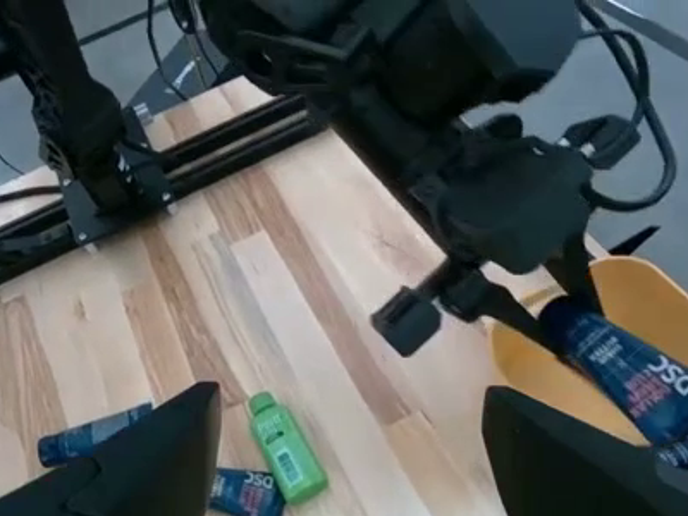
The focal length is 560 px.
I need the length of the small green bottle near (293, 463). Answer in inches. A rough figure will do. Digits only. 4
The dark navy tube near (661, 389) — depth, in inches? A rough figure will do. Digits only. 12
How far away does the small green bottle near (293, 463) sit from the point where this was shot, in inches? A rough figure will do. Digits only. 18
